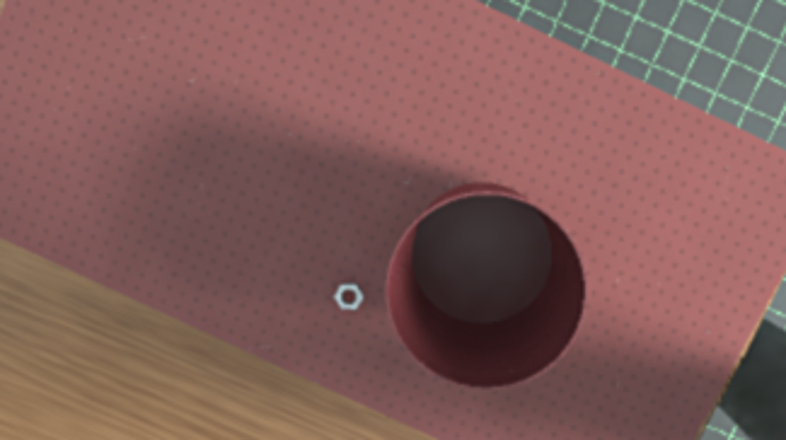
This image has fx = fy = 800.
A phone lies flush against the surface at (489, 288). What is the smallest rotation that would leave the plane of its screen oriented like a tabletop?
~0°
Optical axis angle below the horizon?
~82°
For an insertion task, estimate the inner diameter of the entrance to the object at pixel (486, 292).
~9.5 centimetres
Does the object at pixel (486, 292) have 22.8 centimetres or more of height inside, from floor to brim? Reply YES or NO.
NO
